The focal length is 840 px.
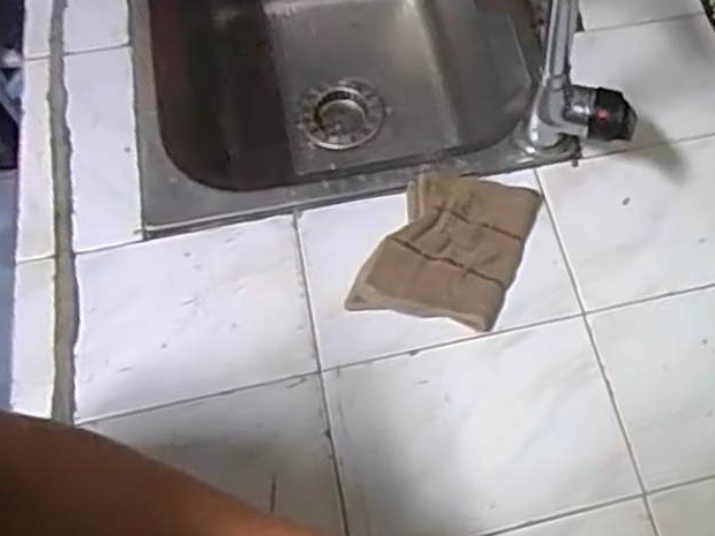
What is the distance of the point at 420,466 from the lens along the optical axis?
2.174 feet

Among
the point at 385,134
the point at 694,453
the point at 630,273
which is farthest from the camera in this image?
the point at 385,134

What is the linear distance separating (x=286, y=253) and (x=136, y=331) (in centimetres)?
13.4

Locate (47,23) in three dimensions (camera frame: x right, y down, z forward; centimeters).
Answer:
(-31.0, -24.8, 86.7)

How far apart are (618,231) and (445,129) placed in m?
0.321

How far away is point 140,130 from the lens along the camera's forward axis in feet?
2.608

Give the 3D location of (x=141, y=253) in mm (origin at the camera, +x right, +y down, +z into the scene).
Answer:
(-183, -15, 752)

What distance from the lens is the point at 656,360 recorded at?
0.684m

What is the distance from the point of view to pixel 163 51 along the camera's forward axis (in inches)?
40.25

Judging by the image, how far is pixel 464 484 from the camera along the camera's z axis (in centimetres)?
65.4

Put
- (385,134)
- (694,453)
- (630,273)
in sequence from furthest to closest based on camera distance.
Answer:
1. (385,134)
2. (630,273)
3. (694,453)

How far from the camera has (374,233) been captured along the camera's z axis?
0.725 m

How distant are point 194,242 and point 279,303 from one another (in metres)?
0.097

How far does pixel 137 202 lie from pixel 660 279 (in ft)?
1.521

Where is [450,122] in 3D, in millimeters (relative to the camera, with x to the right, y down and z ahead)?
(112, -175, 996)

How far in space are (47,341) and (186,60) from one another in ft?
1.413

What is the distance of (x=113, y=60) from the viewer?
841 mm

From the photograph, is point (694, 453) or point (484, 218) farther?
point (484, 218)

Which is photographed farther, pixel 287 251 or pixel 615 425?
pixel 287 251

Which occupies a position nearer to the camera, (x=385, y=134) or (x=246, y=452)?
(x=246, y=452)

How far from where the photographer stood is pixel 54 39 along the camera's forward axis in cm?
85.4

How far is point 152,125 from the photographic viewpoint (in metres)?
0.799

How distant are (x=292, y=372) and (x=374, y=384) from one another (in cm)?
6.6
